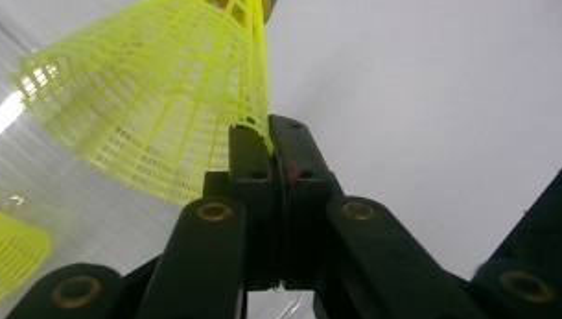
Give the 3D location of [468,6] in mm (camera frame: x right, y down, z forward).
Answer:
(119, -98, 270)

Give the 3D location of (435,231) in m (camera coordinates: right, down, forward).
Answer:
(0.099, 0.046, 0.264)

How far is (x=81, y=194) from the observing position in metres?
0.218

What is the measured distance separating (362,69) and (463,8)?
7.9 cm

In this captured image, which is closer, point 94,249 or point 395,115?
point 94,249

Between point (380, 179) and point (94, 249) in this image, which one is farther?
point (380, 179)

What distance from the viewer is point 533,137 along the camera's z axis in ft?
0.916

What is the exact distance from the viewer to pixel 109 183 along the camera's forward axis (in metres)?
0.221

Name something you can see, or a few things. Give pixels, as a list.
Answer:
- yellow shuttlecock (159, 83)

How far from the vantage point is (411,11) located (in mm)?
262

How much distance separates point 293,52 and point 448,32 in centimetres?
10.2

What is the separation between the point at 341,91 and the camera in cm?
25.2

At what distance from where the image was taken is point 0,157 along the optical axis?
0.687ft

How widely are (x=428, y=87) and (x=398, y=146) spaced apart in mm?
42

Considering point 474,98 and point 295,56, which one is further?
point 474,98

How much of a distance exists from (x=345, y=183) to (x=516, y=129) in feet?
0.401

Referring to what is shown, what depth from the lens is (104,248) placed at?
0.723 feet

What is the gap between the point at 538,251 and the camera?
0.327 meters
